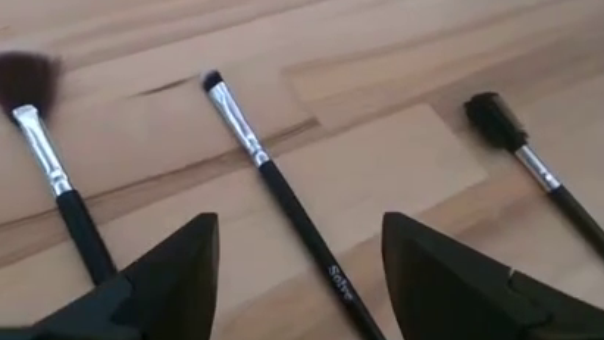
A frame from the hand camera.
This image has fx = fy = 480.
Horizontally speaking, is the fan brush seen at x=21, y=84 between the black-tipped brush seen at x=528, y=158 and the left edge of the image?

Yes

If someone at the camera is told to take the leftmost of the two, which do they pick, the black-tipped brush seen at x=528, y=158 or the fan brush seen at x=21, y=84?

The fan brush

